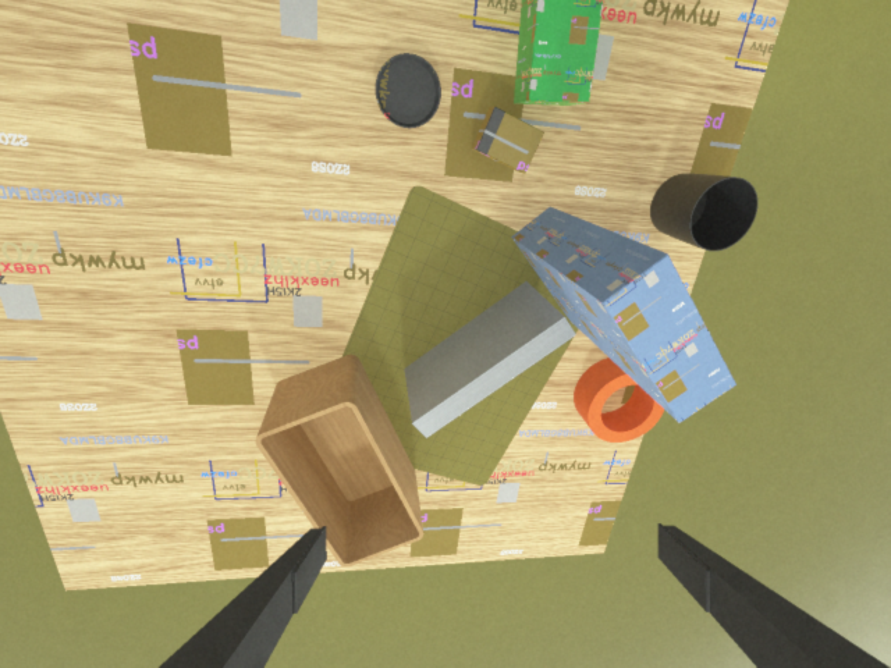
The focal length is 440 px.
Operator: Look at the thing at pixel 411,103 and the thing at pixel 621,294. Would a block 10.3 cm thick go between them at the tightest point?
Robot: Yes.
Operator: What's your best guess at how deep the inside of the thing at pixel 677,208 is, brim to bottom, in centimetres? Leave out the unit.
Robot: 7.5
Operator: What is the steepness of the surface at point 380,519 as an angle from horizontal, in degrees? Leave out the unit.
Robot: 90
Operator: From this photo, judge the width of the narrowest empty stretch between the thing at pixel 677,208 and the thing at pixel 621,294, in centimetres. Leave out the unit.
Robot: 9.0
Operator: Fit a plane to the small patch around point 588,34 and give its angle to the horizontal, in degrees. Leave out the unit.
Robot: 0
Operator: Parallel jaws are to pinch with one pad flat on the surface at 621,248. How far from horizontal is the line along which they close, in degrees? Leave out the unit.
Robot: 0
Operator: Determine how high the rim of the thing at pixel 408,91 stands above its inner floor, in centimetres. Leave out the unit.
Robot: 1.0
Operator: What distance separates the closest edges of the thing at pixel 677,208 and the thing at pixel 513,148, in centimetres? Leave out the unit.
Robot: 16.6
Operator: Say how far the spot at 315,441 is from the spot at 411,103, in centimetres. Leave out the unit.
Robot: 42.8
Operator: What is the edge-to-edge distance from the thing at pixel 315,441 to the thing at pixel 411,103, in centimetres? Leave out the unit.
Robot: 26.8
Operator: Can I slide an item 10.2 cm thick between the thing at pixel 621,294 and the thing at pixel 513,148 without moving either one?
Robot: No.
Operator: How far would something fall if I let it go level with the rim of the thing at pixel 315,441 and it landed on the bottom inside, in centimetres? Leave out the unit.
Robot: 10.4
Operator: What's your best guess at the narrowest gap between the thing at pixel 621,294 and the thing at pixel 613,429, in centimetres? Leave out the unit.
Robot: 7.9
